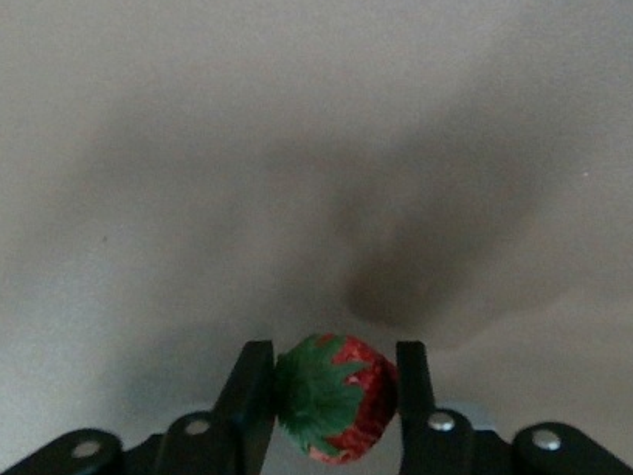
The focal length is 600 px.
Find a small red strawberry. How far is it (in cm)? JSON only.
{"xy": [335, 399], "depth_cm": 13.8}
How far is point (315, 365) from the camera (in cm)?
14.1
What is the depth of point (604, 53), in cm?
14.4
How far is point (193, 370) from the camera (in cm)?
17.9
